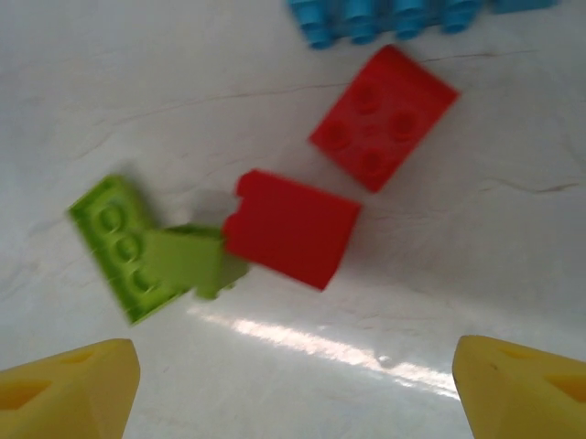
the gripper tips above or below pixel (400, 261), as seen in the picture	below
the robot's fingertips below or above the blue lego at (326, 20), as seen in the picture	below
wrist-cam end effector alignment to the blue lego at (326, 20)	right 1.1 cm, then up 8.0 cm
